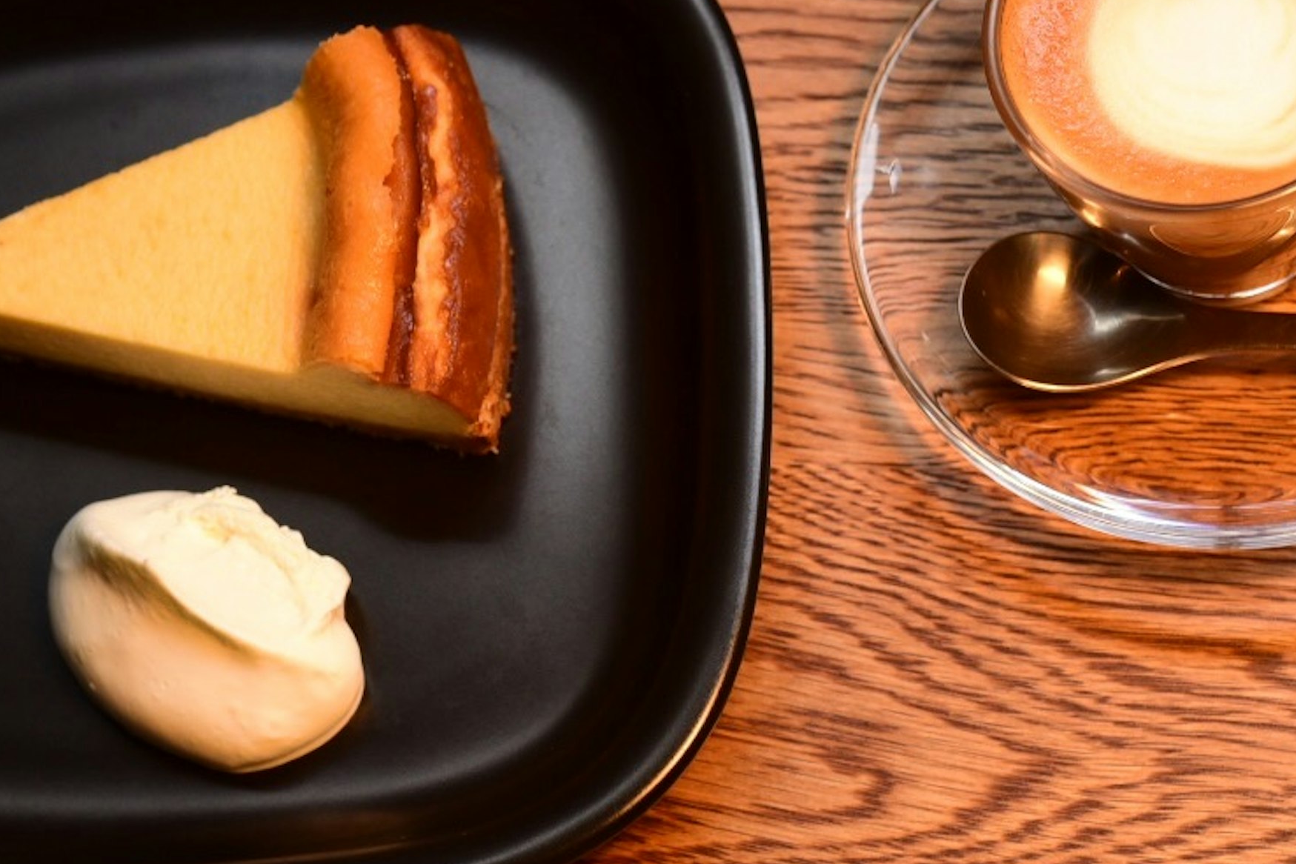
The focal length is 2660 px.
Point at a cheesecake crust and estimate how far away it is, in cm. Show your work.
Pixel: (412, 226)
Edges: (378, 30), (454, 444)
Size in the image = sqrt((454 - 378)^2 + (444 - 30)^2) = 421 px
Actual size: about 6.9 cm
Depth = focal length * actual size / size in the image = 2660 * 6.9 / 421 = 43.6 cm
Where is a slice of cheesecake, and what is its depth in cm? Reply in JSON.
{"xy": [270, 257], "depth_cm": 44.7}
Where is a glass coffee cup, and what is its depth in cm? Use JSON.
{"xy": [1277, 7], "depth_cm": 40.5}
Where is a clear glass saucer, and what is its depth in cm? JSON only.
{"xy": [1225, 405], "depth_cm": 42.5}
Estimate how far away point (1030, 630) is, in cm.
41.9
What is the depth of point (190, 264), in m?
0.446
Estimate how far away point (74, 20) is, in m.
0.472
